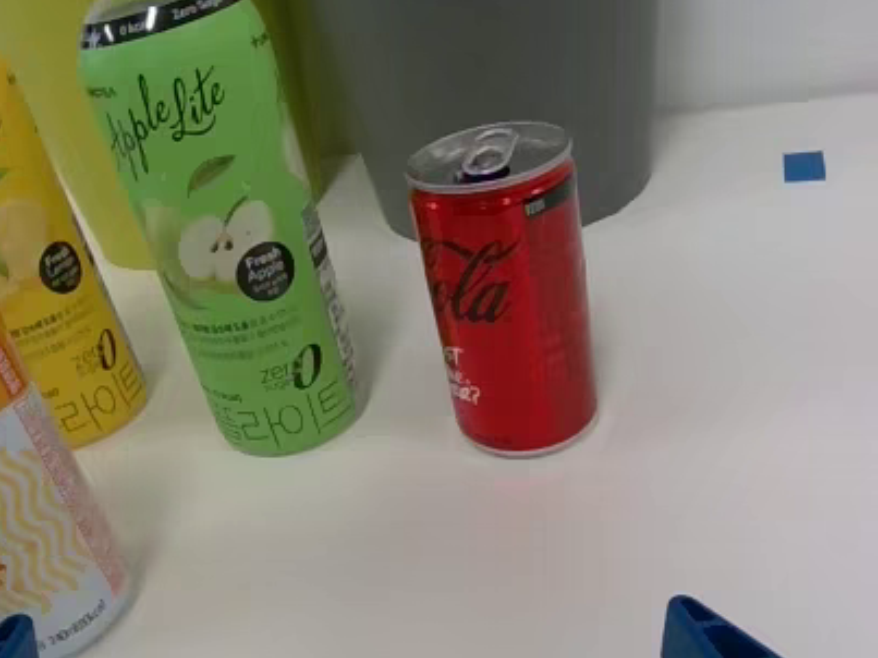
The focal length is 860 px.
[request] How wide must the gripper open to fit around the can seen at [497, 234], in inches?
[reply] 2.0 inches
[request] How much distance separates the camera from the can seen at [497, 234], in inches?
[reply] 10.0 inches
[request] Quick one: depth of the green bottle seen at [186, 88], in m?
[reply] 0.261 metres
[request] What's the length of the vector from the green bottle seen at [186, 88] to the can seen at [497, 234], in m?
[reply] 0.105 metres
